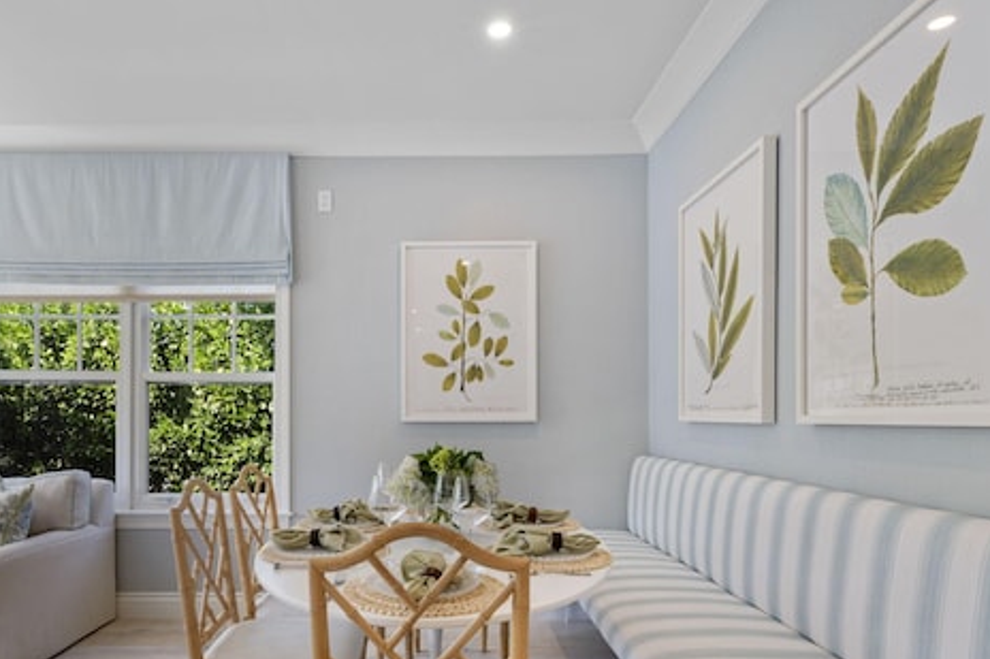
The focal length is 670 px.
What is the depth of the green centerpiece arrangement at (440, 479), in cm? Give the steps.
Edge pixels: (385, 484), (498, 484)
True span ≈ 39.3 cm
Span in the image = 498 - 385 = 113 px
Depth = focal length * true span / span in the image = 670 * 39.3 / 113 = 233.0 cm
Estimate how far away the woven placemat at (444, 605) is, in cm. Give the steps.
Edge pixels: (340, 589), (504, 587)
True span ≈ 35.9 cm
Span in the image = sqrt((504 - 340)^2 + (589 - 587)^2) = 164 px
Depth = focal length * true span / span in the image = 670 * 35.9 / 164 = 146.7 cm
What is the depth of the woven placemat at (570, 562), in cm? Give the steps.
Edge pixels: (531, 572), (612, 558)
True span ≈ 22.6 cm
Span in the image = sqrt((612 - 531)^2 + (572 - 558)^2) = 82 px
Depth = focal length * true span / span in the image = 670 * 22.6 / 82 = 184.7 cm
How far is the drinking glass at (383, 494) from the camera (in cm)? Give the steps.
Edge pixels: (378, 463), (401, 516)
True span ≈ 23.0 cm
Span in the image = sqrt((401 - 378)^2 + (516 - 463)^2) = 58 px
Depth = focal length * true span / span in the image = 670 * 23.0 / 58 = 265.7 cm
